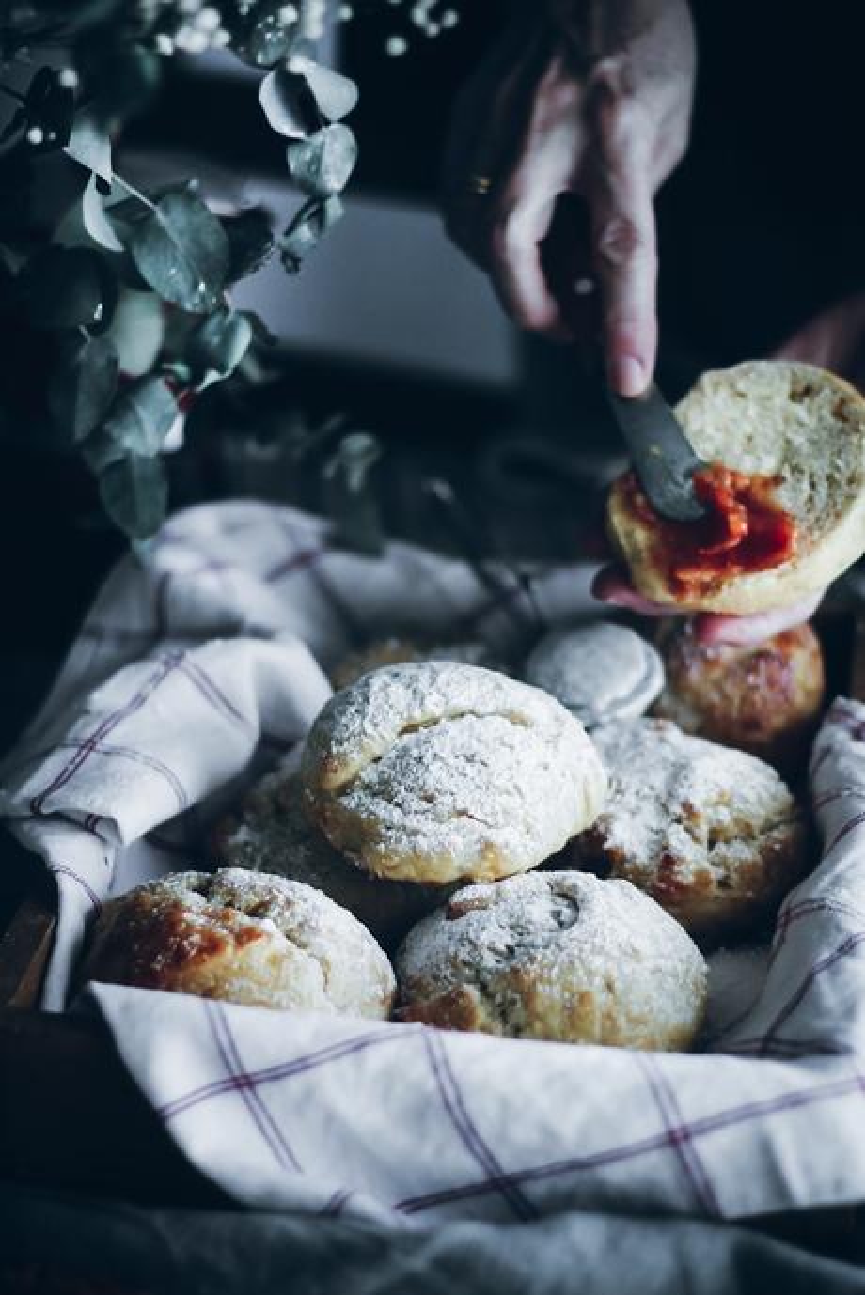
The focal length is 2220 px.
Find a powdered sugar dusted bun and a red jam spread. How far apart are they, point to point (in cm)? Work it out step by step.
Powdered sugar dusted bun: pixel (555, 963), depth ≈ 62.0 cm
Red jam spread: pixel (721, 530), depth ≈ 72.5 cm
Gap across the image ≈ 14.0 cm
Depth gap = 72.5 - 62.0 = 10.5 cm
Total distance = √(gap across the image² + depth gap²) = √(14.0² + 10.5²) = 17.5 cm
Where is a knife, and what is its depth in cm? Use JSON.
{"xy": [659, 453], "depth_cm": 73.9}
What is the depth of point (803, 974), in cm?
63.0
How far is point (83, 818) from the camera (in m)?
0.696
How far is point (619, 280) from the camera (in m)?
0.757
